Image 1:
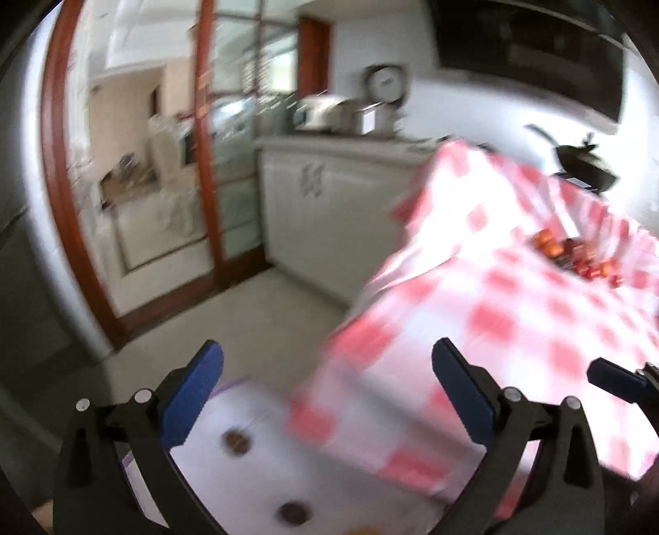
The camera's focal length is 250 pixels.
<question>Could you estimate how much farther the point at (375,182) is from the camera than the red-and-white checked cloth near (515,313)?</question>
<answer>0.562 metres.</answer>
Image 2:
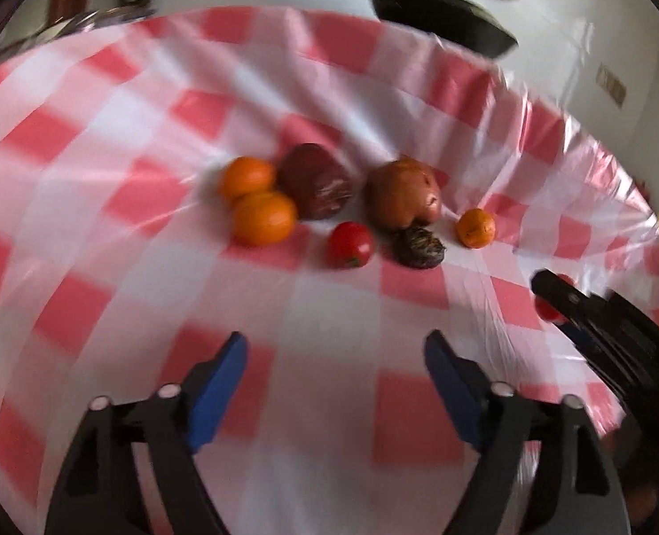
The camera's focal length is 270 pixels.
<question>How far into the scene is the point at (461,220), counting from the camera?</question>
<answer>0.243 metres.</answer>
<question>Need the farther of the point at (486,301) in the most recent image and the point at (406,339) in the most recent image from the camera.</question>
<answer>The point at (486,301) in the most recent image.</answer>
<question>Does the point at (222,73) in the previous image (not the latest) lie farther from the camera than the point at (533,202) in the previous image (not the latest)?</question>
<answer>Yes.</answer>
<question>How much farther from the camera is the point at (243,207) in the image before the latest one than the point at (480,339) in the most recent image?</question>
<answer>1.272 metres.</answer>
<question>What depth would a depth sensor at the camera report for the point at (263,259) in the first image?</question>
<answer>1.632 metres.</answer>
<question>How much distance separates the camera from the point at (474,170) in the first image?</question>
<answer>0.343 metres.</answer>
